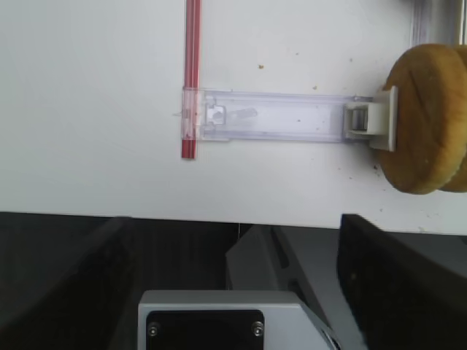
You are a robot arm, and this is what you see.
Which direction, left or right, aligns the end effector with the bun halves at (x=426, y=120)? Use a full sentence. To line up with the bun halves at (x=426, y=120), the gripper must shift right.
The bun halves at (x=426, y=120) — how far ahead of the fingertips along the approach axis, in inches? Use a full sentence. The fingertips would draw even with the bun halves at (x=426, y=120) after a forward move of 3.3 in.
